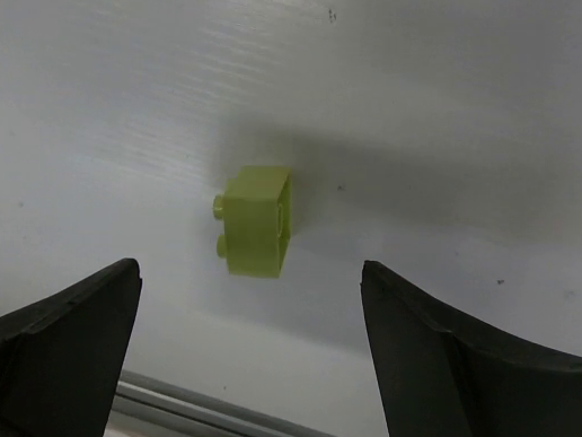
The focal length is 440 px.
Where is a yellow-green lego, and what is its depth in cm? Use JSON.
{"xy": [254, 204], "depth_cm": 15.1}
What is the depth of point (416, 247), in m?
0.179
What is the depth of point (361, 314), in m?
0.197
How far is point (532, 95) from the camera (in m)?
0.147
